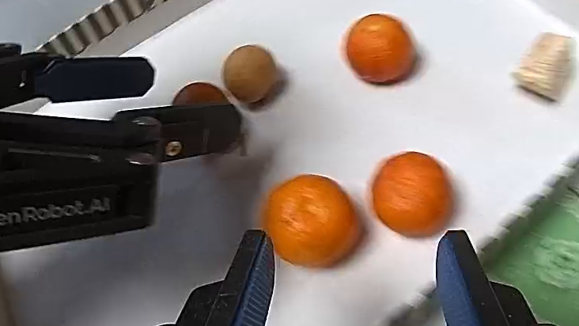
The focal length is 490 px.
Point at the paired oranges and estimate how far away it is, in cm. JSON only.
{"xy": [312, 221], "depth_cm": 16.1}
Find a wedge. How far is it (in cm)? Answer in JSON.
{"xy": [546, 66], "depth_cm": 19.5}
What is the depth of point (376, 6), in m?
0.265
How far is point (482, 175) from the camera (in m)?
0.191
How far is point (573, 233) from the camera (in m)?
0.172
